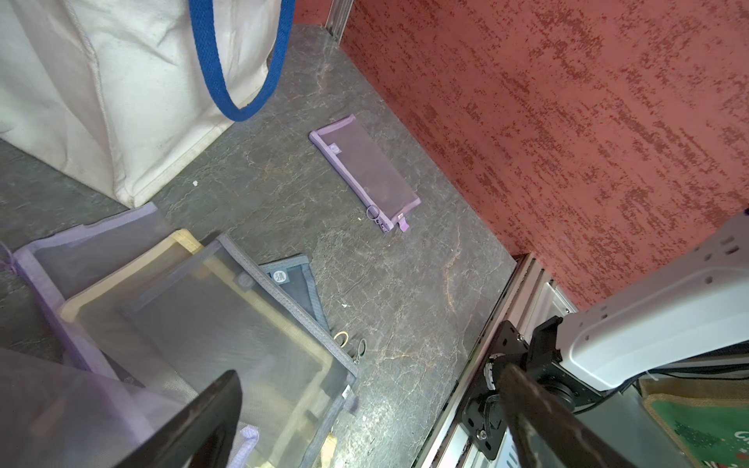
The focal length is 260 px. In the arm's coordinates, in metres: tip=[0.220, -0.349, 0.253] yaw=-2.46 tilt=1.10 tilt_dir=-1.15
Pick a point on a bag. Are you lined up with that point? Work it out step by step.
Bag: pixel (107, 108)
Going straight down, the gripper lands at: (269, 400)
Offset right in the picture ≈ -0.179 m
Offset up in the picture ≈ 0.183 m
Picture right, in the arm's axes = (cos(yaw), sin(yaw)) = (cos(-2.46), sin(-2.46)) = (-0.777, -0.630)
Picture up, in the arm's axes = (-sin(yaw), cos(yaw)) = (0.630, -0.777)
Move = offset right * picture right + offset up * picture up = -0.179 * (-0.777, -0.630) + 0.183 * (0.630, -0.777) = (0.254, -0.029) m
Target = tip + move = (0.220, -0.349) + (0.254, -0.029) = (0.474, -0.378) m
Distance to move = sqrt(0.254^2 + (-0.029)^2) = 0.256 m
Lined up (within 0.02 m)? 0.256 >= 0.02, so no
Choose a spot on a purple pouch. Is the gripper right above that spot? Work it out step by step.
Purple pouch: pixel (355, 155)
Going straight down, the gripper lands at: (269, 400)
Offset right in the picture ≈ 0.078 m
Offset up in the picture ≈ 0.368 m
Picture right, in the arm's axes = (cos(yaw), sin(yaw)) = (cos(-2.46), sin(-2.46)) = (-0.777, -0.630)
Picture up, in the arm's axes = (-sin(yaw), cos(yaw)) = (0.630, -0.777)
Move = offset right * picture right + offset up * picture up = 0.078 * (-0.777, -0.630) + 0.368 * (0.630, -0.777) = (0.171, -0.335) m
Target = tip + move = (0.220, -0.349) + (0.171, -0.335) = (0.391, -0.684) m
Distance to move = sqrt(0.171^2 + (-0.335)^2) = 0.376 m
Lined up (within 0.02 m)? 0.376 >= 0.02, so no
